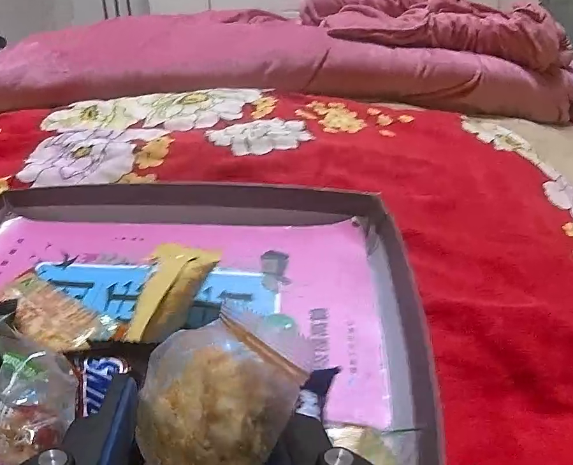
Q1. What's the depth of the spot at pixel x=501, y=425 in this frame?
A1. about 162 millimetres

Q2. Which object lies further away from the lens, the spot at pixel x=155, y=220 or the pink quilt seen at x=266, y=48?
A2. the pink quilt seen at x=266, y=48

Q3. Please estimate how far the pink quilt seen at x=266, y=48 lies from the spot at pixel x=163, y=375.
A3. about 603 millimetres

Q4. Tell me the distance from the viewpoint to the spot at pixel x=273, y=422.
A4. about 86 millimetres

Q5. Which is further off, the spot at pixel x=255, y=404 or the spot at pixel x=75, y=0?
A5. the spot at pixel x=75, y=0

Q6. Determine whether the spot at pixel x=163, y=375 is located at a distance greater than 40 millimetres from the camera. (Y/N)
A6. Y

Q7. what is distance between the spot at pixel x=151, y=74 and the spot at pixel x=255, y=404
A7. about 572 millimetres

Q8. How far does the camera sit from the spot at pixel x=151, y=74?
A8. about 542 millimetres

